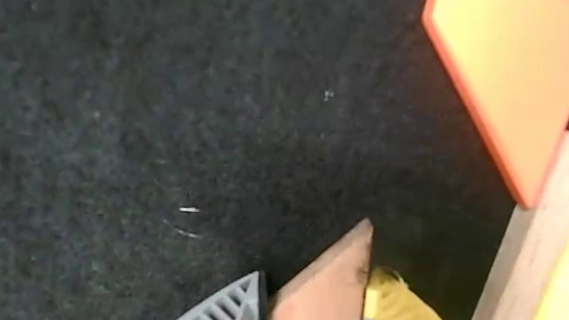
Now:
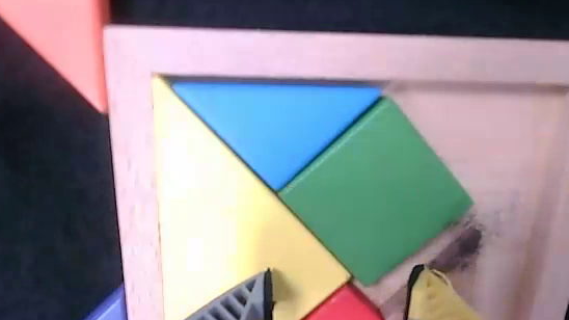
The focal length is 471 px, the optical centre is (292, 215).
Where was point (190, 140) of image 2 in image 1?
out of view
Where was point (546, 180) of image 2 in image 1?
out of view
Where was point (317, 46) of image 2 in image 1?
out of view
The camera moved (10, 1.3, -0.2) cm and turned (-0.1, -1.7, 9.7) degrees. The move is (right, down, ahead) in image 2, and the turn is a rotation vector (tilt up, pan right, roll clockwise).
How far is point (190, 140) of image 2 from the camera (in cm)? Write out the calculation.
In image 1: out of view, so can't triangulate
Depth by eye ≈ 11.2 cm
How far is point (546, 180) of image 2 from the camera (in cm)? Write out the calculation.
In image 1: out of view, so can't triangulate
Depth by eye ≈ 12.3 cm
